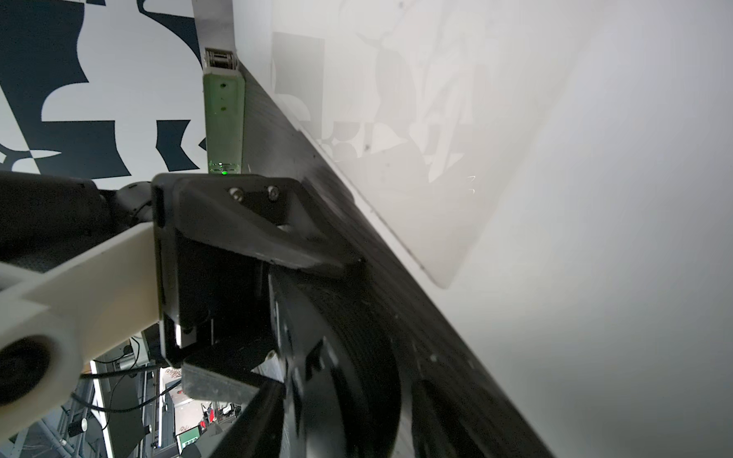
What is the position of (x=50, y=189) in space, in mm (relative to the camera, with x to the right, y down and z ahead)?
(-167, -20, 137)

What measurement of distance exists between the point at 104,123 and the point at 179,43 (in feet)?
0.641

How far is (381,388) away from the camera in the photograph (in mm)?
77

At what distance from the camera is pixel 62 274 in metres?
0.095

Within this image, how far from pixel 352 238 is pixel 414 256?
4.1cm

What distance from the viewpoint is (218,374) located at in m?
0.125

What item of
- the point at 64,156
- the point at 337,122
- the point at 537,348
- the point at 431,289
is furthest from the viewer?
the point at 64,156

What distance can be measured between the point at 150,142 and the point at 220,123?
1.314ft

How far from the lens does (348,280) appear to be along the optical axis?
103 mm

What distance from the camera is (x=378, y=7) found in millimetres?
68

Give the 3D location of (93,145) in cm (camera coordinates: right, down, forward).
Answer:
(-50.9, -14.5, 49.2)

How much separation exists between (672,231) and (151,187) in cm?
16.3

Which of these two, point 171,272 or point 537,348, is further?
point 171,272

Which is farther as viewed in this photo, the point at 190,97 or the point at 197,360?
the point at 190,97

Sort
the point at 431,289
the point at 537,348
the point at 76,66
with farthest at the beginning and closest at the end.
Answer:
the point at 76,66 > the point at 431,289 > the point at 537,348

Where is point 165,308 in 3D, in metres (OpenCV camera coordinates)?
(-0.102, 0.037, 0.134)

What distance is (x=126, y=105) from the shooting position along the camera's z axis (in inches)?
19.55

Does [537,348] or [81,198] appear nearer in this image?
[537,348]

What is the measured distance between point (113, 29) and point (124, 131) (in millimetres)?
156

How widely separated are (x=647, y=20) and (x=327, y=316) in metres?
0.080

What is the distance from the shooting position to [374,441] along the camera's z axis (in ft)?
0.234

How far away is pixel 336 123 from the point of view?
3.80 inches

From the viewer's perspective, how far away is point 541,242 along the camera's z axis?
0.152ft
